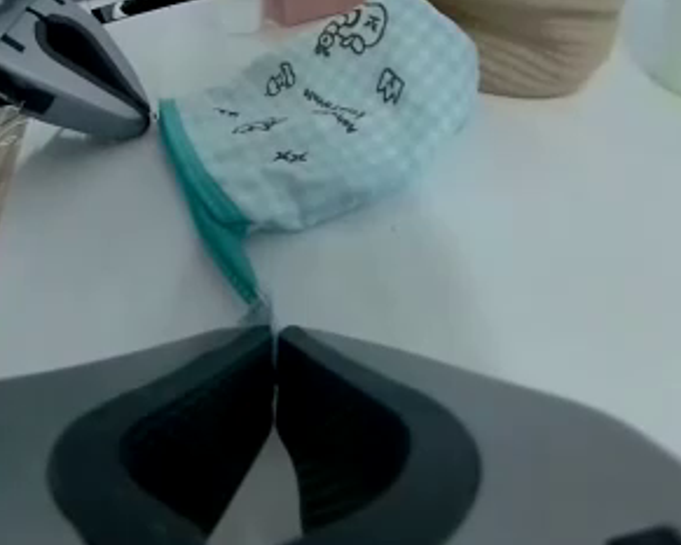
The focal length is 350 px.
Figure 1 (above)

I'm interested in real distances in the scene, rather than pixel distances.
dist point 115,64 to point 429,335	0.23 m
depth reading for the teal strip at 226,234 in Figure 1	0.15 m
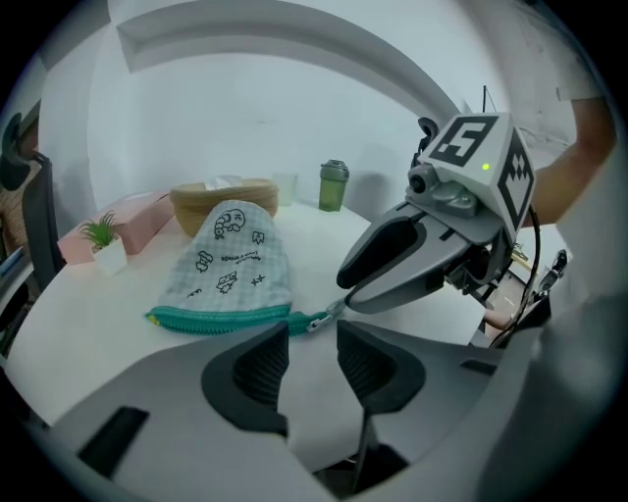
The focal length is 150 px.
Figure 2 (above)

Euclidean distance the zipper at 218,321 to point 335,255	0.19 m
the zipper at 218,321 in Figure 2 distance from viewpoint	0.10 m
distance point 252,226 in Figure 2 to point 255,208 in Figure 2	0.03 m
